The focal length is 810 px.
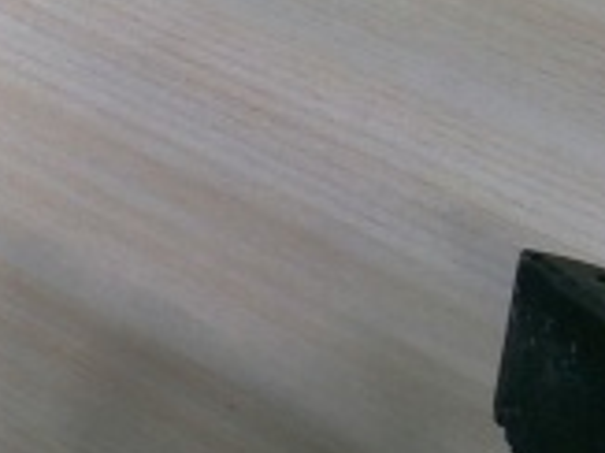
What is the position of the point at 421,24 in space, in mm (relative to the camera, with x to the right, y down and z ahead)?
(18, -33, 138)

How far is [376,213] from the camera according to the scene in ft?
0.423

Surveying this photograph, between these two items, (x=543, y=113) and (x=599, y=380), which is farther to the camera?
(x=543, y=113)

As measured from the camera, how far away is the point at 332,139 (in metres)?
0.131

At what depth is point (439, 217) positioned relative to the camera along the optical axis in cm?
13.0

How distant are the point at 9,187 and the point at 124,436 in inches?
1.69

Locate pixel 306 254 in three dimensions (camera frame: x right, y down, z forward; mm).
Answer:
(0, 4, 126)

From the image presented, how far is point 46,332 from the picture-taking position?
0.387 feet

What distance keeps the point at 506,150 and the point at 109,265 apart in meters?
0.064

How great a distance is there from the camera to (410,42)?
137mm

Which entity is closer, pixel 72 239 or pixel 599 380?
pixel 599 380

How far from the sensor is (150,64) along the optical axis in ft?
0.428

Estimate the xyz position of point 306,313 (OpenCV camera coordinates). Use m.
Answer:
(0.000, 0.013, 0.124)

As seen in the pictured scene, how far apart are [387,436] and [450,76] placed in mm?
57

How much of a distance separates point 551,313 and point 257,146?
5.5 cm

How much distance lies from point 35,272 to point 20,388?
0.018 metres

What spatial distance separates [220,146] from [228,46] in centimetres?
1.7

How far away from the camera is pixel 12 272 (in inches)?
4.71

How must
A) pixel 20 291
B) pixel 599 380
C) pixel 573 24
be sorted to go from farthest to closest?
pixel 573 24
pixel 20 291
pixel 599 380

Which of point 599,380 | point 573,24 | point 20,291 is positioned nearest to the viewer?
point 599,380

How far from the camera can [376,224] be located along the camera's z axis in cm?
12.8

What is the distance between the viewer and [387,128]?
5.22 inches
